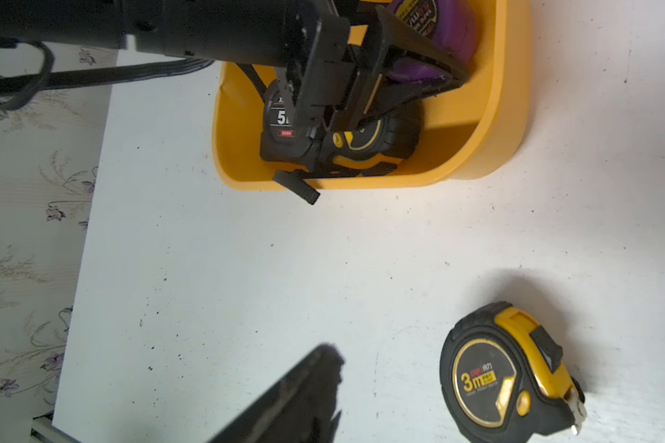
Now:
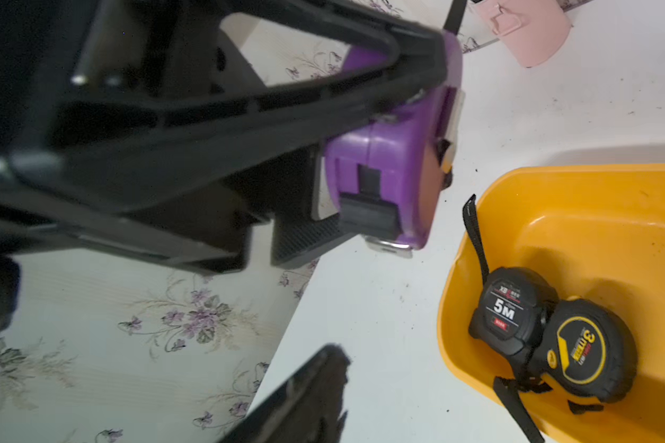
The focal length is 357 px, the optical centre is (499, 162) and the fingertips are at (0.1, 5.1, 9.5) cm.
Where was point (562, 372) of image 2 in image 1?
[348, 146]
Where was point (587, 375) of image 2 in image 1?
[368, 138]
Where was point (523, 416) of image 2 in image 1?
[301, 186]
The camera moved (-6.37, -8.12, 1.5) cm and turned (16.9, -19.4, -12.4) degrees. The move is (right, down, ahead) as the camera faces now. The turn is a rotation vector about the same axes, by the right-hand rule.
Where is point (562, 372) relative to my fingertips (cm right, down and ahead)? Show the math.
In image 1: (348, 146)
Lens distortion: small, but non-square pixels can throw off triangulation
Depth by eye ≈ 24.1 cm
Right of the camera ≈ 4.3 cm
Down from the camera ≈ 13.3 cm
Offset = (right, down, depth) - fingertips = (4.3, 13.3, 24.1) - (0.1, 5.1, 9.5) = (4.2, 8.2, 14.6) cm
Between the fingers? no
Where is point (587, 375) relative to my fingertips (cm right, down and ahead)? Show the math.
In image 1: (368, 138)
Lens distortion: small, but non-square pixels can throw off triangulation
Depth by eye ≈ 23.2 cm
Right of the camera ≈ 5.7 cm
Down from the camera ≈ 12.9 cm
Offset = (right, down, depth) - fingertips = (5.7, 12.9, 23.2) - (0.1, 5.1, 9.5) = (5.6, 7.8, 13.7) cm
Between the fingers? no
